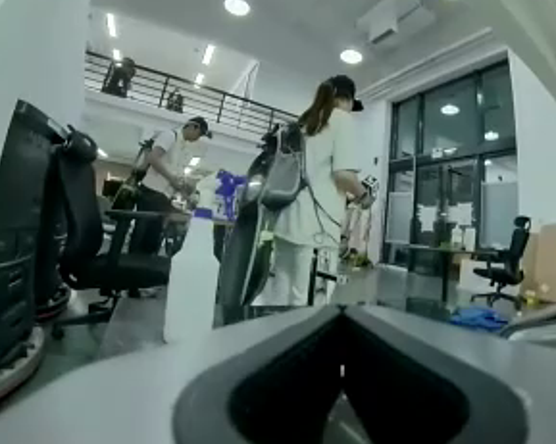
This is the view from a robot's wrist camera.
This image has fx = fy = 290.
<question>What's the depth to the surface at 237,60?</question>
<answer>About 662.1 centimetres.</answer>
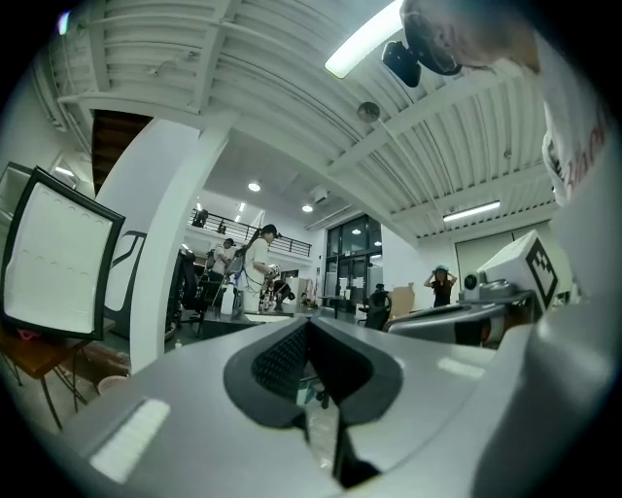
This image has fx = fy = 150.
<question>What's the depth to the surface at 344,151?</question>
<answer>About 172.2 centimetres.</answer>
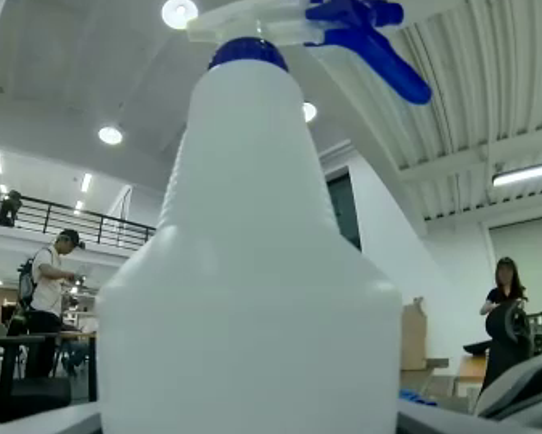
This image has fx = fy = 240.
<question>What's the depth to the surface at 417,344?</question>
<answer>About 338.4 centimetres.</answer>
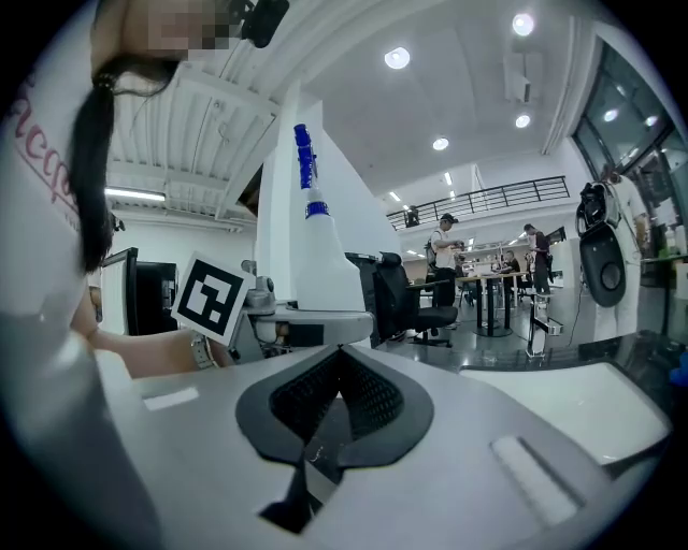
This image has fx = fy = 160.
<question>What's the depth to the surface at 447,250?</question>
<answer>About 209.5 centimetres.</answer>
